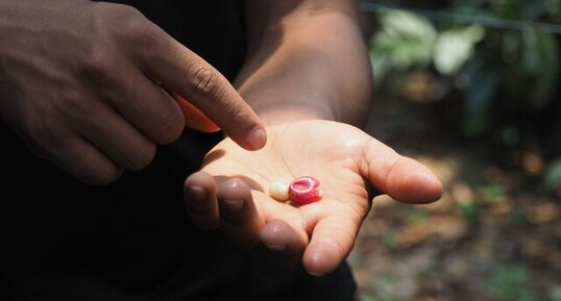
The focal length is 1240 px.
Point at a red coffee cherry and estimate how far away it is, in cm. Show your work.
Pixel: (305, 191)
Edge pixels: (288, 192), (319, 190)
Span in pixels = √((319 - 288)² + (192 - 190)²) = 31 px
Real span ≈ 1.5 cm
Distance = focal length × real span / span in pixels = 1240 × 1.5 / 31 = 60.0 cm
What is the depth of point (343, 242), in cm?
54.0
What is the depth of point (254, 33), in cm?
68.0
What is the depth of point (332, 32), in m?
0.677
